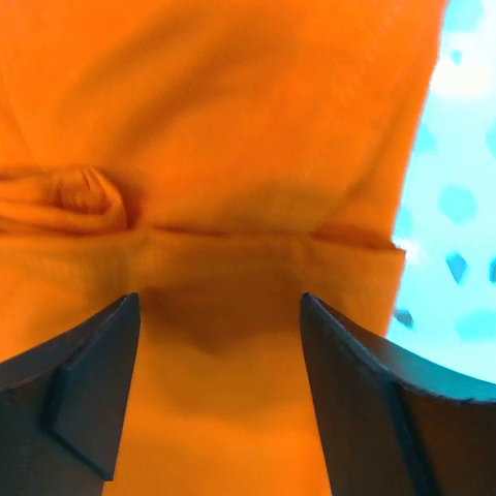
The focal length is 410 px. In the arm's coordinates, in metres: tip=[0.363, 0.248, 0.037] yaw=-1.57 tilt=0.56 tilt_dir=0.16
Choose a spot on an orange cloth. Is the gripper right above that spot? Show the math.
Orange cloth: pixel (198, 155)
Where the gripper would land: (220, 296)
Error right in the image: about -0.007 m
Error up in the image: about 0.052 m
Image right, in the arm's axes = (cos(yaw), sin(yaw)) = (cos(-1.57), sin(-1.57)) = (0.001, -1.000)
Image up, in the arm's axes = (-sin(yaw), cos(yaw)) = (1.000, 0.001)
Move = error right * image right + error up * image up = -0.007 * (0.001, -1.000) + 0.052 * (1.000, 0.001) = (0.052, 0.007) m
Target = tip + move = (0.363, 0.248) + (0.052, 0.007) = (0.415, 0.255) m
Distance to move = sqrt(0.052^2 + 0.007^2) = 0.052 m
Lined up (within 0.02 m)? 0.052 >= 0.02, so no
